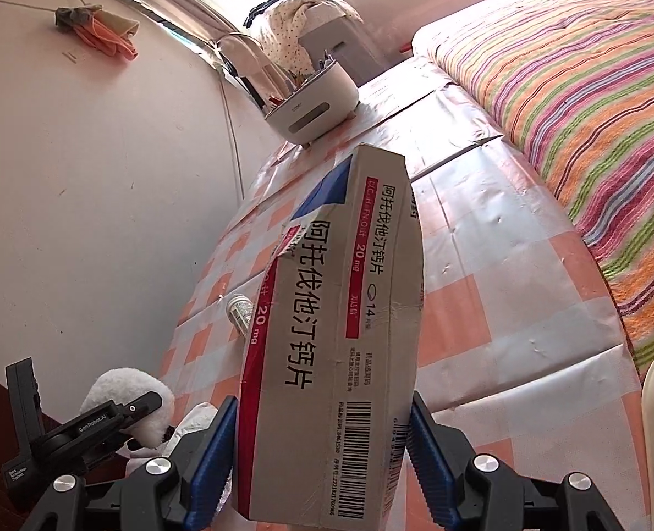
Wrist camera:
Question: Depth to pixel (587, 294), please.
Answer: 141 millimetres

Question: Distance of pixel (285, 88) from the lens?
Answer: 1571 millimetres

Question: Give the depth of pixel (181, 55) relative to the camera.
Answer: 1225 millimetres

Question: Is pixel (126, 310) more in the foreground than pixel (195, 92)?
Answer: Yes

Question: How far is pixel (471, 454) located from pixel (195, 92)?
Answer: 1488 millimetres

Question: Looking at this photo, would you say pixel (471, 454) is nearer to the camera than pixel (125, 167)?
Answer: Yes

